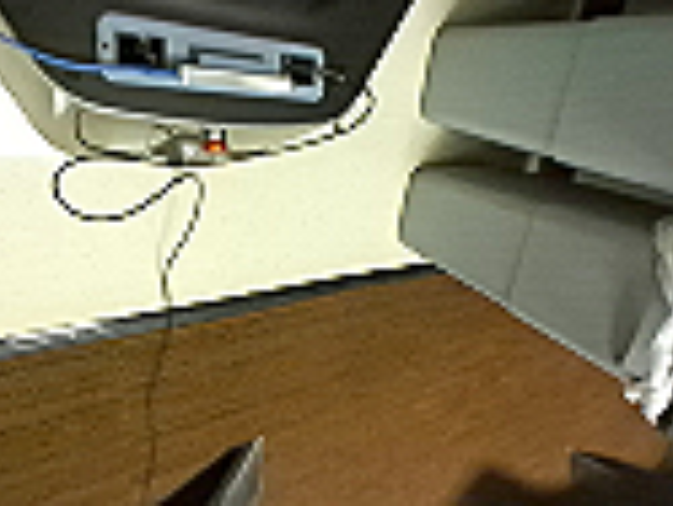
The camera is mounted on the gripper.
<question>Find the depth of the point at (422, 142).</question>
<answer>113.8 centimeters</answer>
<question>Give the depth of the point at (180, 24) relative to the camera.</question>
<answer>42.3 centimeters</answer>
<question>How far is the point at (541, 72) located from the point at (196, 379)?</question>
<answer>88.4 centimeters</answer>
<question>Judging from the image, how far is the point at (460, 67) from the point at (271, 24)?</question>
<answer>62.9 centimeters</answer>
